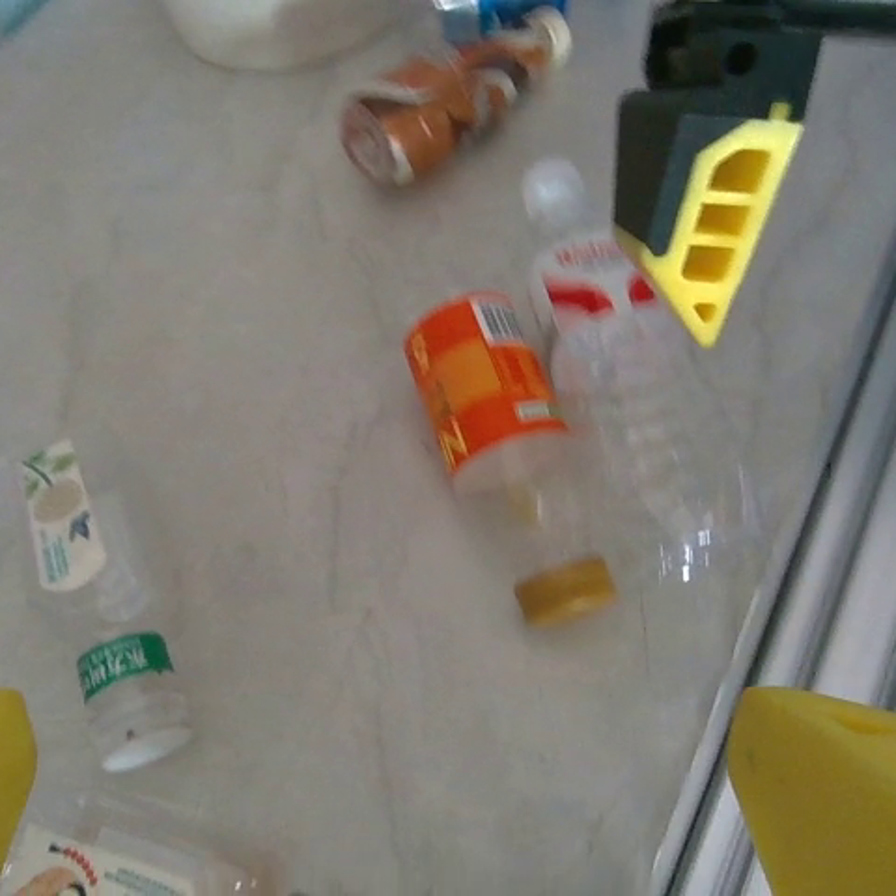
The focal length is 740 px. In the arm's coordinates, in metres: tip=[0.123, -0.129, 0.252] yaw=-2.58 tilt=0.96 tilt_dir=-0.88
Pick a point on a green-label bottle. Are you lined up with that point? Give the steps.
Green-label bottle: pixel (96, 598)
Spot straight below the gripper: (489, 806)
Error right in the picture ≈ -0.160 m
Error up in the picture ≈ 0.083 m
Picture right, in the arm's axes = (cos(yaw), sin(yaw)) = (cos(-2.58), sin(-2.58)) = (-0.846, -0.533)
Picture up, in the arm's axes = (-sin(yaw), cos(yaw)) = (0.533, -0.846)
Move = error right × picture right + error up × picture up = -0.160 × (-0.846, -0.533) + 0.083 × (0.533, -0.846) = (0.180, 0.015) m
Target = tip + move = (0.123, -0.129) + (0.180, 0.015) = (0.303, -0.114) m
Distance to move = √(0.180² + 0.015²) = 0.181 m
Lined up (within 0.02 m)? 0.181 ≥ 0.02, so no
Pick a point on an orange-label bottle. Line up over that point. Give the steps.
Orange-label bottle: pixel (488, 383)
Spot straight below the gripper: (489, 806)
Error right in the picture ≈ 0.017 m
Error up in the picture ≈ 0.166 m
Picture right, in the arm's axes = (cos(yaw), sin(yaw)) = (cos(-2.58), sin(-2.58)) = (-0.846, -0.533)
Picture up, in the arm's axes = (-sin(yaw), cos(yaw)) = (0.533, -0.846)
Move = error right × picture right + error up × picture up = 0.017 × (-0.846, -0.533) + 0.166 × (0.533, -0.846) = (0.074, -0.149) m
Target = tip + move = (0.123, -0.129) + (0.074, -0.149) = (0.197, -0.278) m
Distance to move = √(0.074² + (-0.149)²) = 0.166 m
Lined up already (within 0.02 m)? 0.166 ≥ 0.02, so no
